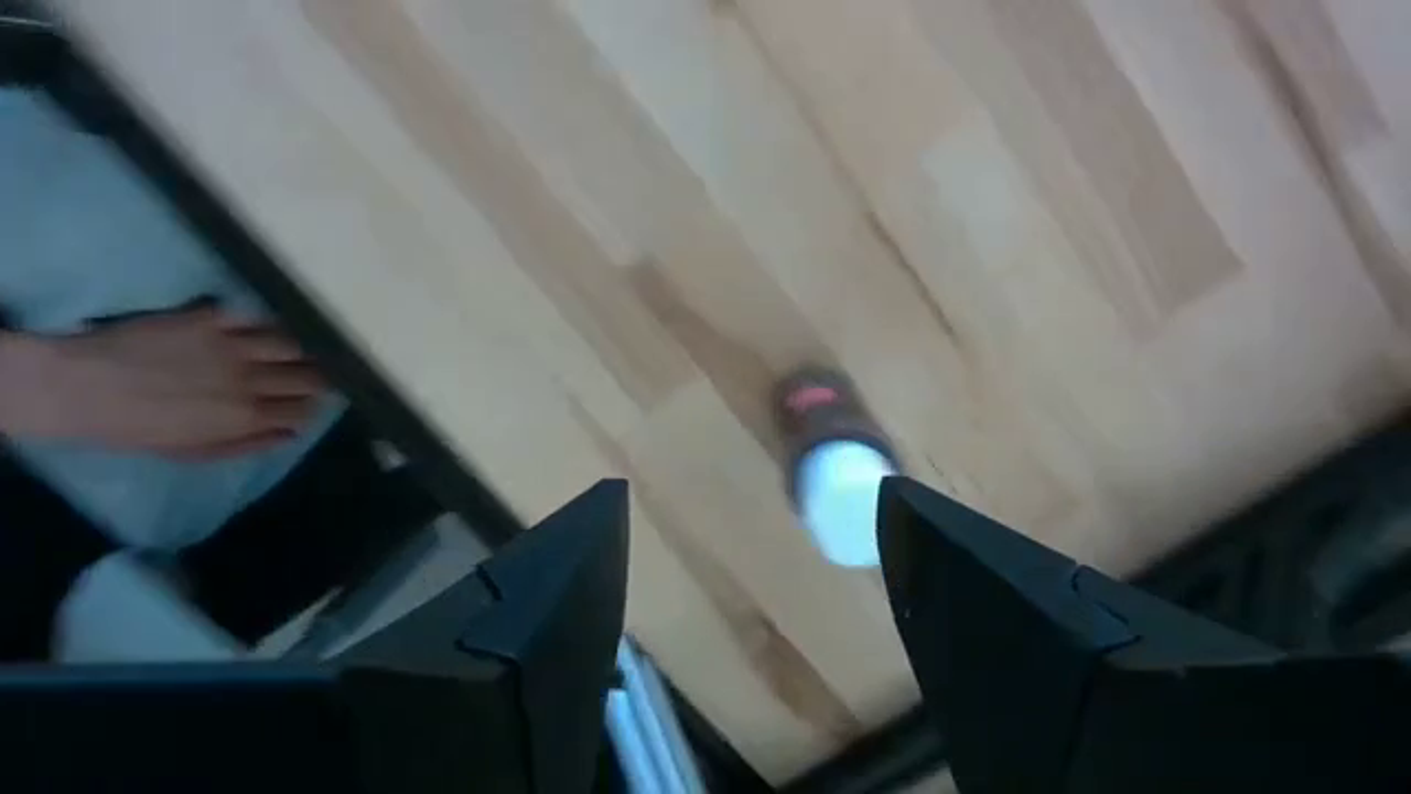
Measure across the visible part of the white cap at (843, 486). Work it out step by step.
Actual size ≈ 3.1 cm
Endpoints: (830, 558), (853, 441)
Size in the image = √((853 − 830)² + (558 − 441)²) = 119 px
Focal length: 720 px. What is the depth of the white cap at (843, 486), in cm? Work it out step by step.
Distance from the camera = focal length × actual size / size in the image = 720 × 3.1 / 119 = 18.8 cm
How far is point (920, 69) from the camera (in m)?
0.243
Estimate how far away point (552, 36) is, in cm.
24.5
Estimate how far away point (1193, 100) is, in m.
0.241
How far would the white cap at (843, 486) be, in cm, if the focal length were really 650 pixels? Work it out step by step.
Distance from the camera = focal length × actual size / size in the image = 650 × 3.1 / 119 = 16.9 cm
